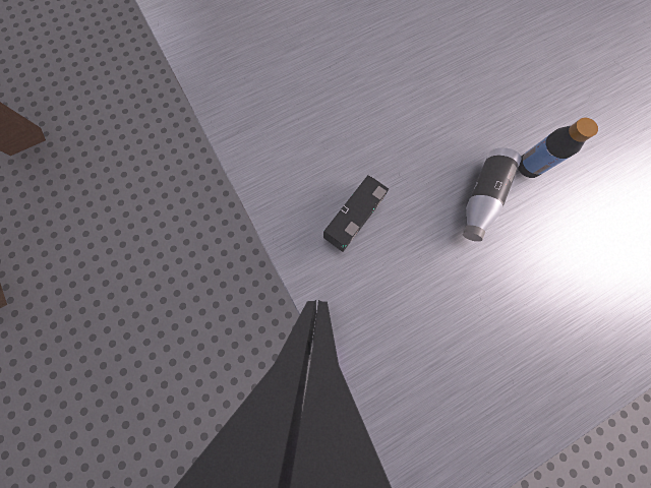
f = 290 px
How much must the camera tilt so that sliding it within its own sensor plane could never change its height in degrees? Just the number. 12
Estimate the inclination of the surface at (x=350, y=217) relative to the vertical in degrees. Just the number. 90
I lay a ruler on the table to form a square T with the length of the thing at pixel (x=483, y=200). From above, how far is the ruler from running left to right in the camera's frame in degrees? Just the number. 23
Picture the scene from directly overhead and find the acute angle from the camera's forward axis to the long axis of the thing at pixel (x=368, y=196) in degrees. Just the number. 34
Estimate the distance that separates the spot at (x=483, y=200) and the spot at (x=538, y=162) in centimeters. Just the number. 12
